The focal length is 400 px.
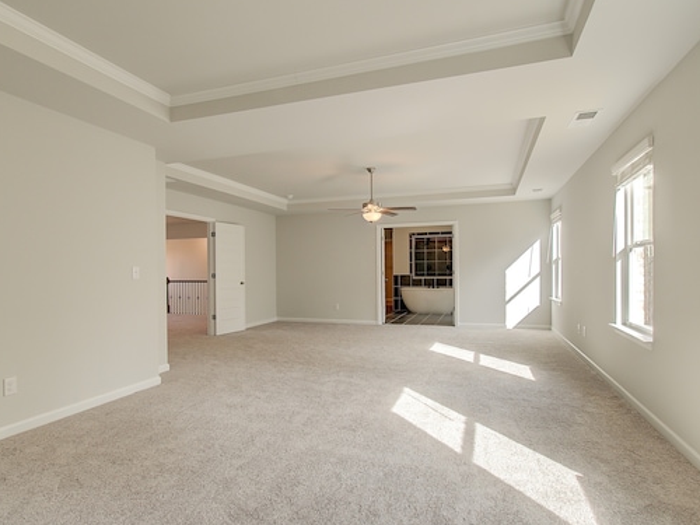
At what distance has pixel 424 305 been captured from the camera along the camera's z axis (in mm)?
10210

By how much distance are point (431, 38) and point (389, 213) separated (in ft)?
11.8

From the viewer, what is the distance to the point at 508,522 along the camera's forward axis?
1.81 m

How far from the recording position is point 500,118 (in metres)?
3.53

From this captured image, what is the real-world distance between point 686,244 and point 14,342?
452cm

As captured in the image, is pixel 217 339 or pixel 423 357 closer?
pixel 423 357

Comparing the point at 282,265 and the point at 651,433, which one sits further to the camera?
the point at 282,265

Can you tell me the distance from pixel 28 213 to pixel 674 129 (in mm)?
4516

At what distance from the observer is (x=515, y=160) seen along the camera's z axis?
5561 millimetres

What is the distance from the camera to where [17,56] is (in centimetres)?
240

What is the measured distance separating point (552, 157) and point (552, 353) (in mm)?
2553

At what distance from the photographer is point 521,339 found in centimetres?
651

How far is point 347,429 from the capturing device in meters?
2.90

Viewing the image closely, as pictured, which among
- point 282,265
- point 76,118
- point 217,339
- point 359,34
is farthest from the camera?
point 282,265

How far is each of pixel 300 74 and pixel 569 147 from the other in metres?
3.03

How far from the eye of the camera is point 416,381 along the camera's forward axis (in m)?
4.13

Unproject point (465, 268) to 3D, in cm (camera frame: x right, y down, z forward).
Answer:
(225, 12, 799)

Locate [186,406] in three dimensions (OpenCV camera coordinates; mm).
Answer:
(-1407, 1242, 3397)

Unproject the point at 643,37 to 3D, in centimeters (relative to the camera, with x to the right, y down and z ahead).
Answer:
(163, -125, 233)

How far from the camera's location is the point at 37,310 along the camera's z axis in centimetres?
300

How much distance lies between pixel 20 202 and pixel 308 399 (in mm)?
2730

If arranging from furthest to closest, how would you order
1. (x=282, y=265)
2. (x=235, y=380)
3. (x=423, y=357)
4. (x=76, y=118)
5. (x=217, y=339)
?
(x=282, y=265)
(x=217, y=339)
(x=423, y=357)
(x=235, y=380)
(x=76, y=118)

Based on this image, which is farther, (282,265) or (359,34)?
(282,265)
